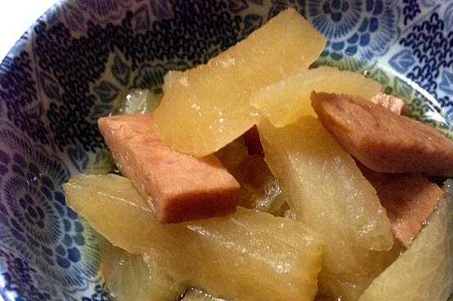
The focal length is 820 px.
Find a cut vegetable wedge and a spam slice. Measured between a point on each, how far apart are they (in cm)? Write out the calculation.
Cut vegetable wedge: pixel (209, 246), depth ≈ 19.1 cm
Spam slice: pixel (388, 137), depth ≈ 19.6 cm
Difference across the image ≈ 4.9 cm
Depth difference = 19.6 - 19.1 = 0.5 cm
Straight-line distance = √(difference across the image² + depth difference²) = √(4.9² + 0.5²) = 4.9 cm
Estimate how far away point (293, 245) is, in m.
0.19
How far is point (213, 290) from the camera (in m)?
0.20
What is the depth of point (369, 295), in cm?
18.3
